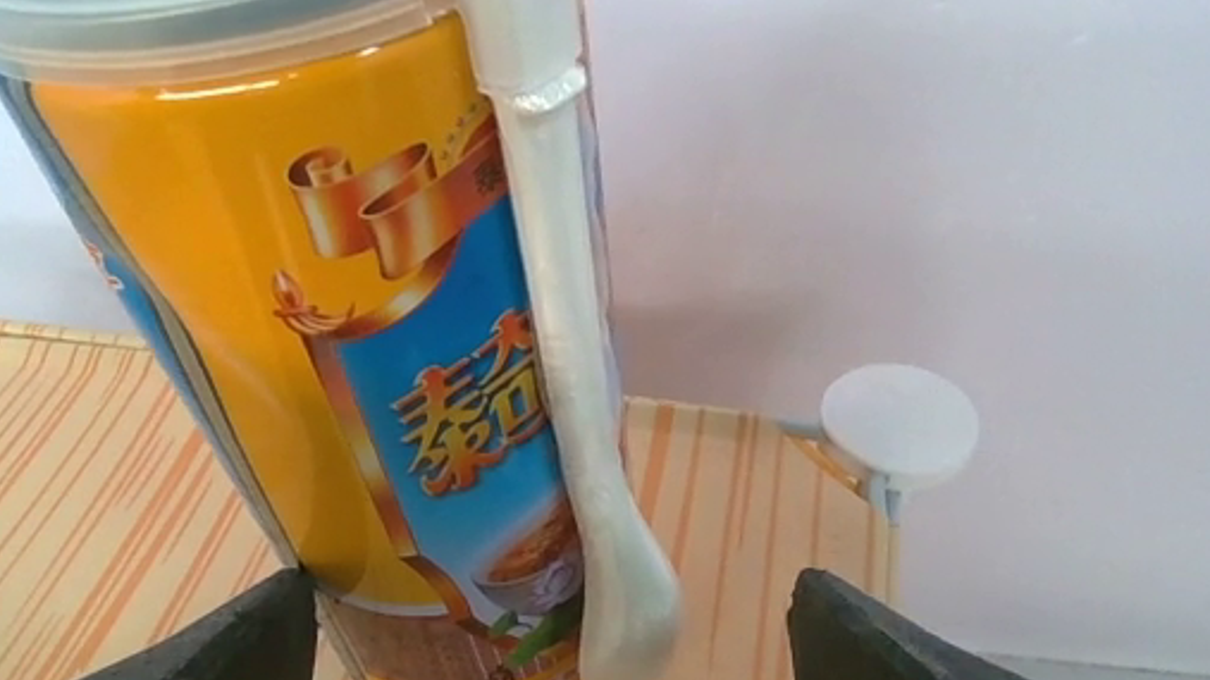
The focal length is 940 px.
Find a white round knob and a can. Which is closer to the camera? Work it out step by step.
White round knob: at (898, 421), depth ≈ 21.7 cm
Can: at (294, 213), depth ≈ 8.9 cm
Compare the depths: 8.9 < 21.7
Closer to the camera: can
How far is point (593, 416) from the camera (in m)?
0.124
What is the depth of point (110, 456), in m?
0.239
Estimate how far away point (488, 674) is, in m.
0.159
